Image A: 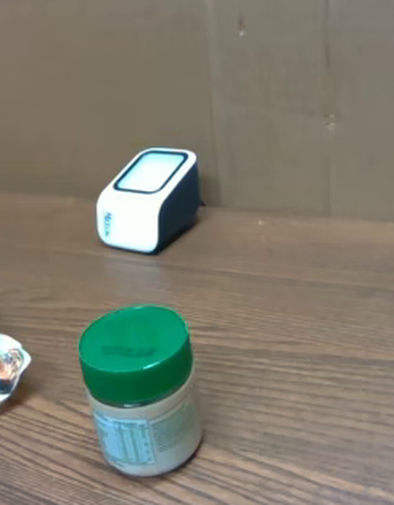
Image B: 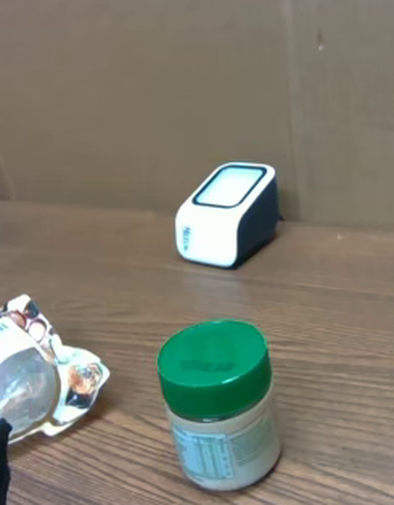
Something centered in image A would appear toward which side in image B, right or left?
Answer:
Right
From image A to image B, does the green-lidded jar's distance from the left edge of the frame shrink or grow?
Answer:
Grow
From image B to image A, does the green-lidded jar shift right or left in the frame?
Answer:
Left
